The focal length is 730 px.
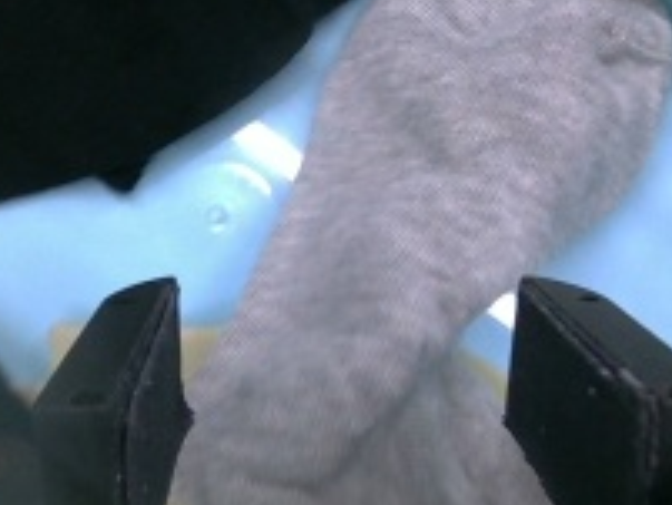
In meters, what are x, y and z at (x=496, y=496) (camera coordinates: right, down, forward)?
(0.029, 0.045, 0.134)

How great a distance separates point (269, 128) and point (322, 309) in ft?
0.194

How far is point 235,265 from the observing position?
15.4cm

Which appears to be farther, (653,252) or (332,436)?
(653,252)

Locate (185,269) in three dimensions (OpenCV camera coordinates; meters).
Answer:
(-0.032, 0.004, 0.153)

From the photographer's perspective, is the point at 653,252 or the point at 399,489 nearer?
the point at 399,489

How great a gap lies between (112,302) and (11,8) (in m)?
0.088

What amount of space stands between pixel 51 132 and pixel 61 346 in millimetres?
45

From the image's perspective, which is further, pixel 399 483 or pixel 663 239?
pixel 663 239

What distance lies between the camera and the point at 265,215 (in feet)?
0.510

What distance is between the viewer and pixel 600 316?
0.088 metres

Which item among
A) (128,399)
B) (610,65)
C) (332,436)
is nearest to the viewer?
(128,399)

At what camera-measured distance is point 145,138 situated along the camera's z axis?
14.9cm

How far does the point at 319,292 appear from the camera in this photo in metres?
0.111

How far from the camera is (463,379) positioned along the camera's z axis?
0.447 feet

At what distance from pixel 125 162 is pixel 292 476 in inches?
2.95

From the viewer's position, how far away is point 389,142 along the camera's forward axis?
129 mm

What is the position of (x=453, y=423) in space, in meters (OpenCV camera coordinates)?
(0.021, 0.031, 0.133)

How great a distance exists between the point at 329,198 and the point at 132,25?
5.6cm

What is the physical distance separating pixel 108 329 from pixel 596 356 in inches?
2.17

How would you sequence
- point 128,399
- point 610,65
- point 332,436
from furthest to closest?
1. point 610,65
2. point 332,436
3. point 128,399

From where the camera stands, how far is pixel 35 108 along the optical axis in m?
0.148

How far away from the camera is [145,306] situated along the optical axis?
0.295 ft
